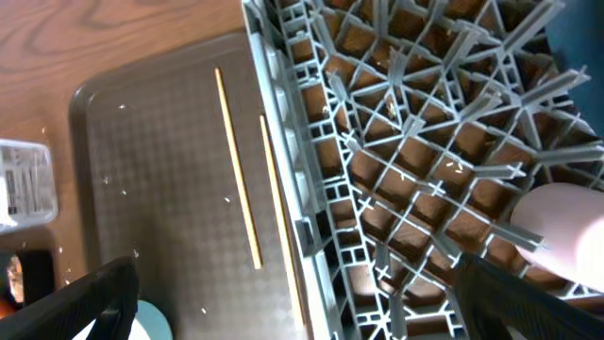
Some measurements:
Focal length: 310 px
Q1. How far forward, along the gripper's axis, is the pink cup at <566, 231> from the tips of the jaws? (Unit: inches) A rough figure will do.
A1. 4 in

Q2. On which side, left or right, of the fingers is the pink cup at <566, 231>?
A2. Right

